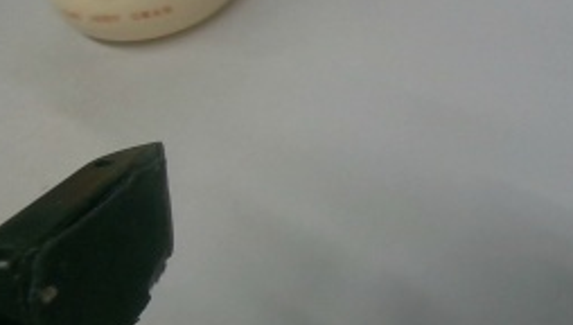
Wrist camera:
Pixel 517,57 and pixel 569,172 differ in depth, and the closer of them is pixel 569,172.
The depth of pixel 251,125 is 21 centimeters.
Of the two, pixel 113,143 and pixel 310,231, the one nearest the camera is pixel 310,231.
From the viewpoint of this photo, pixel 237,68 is 23 centimeters away.
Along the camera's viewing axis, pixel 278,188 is 19 centimeters out.
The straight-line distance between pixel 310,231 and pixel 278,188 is 2 centimeters.
